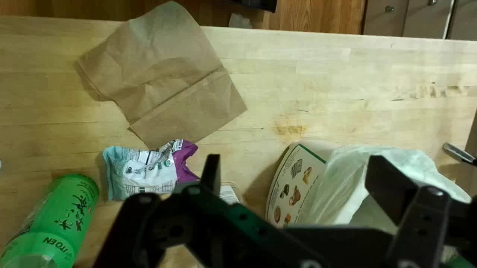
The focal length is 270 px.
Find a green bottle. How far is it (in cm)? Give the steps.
Position in the image: (56, 225)
Edges: (32, 213), (80, 248)
Apparent size = √((80 − 32)² + (248 − 213)²) = 59 px
Physical size ≈ 6.6 cm
Depth = focal length × physical size ÷ apparent size = 270 × 6.6 ÷ 59 = 30.2 cm
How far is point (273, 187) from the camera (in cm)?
49.8
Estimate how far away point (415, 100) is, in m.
0.559
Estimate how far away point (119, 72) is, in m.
0.366
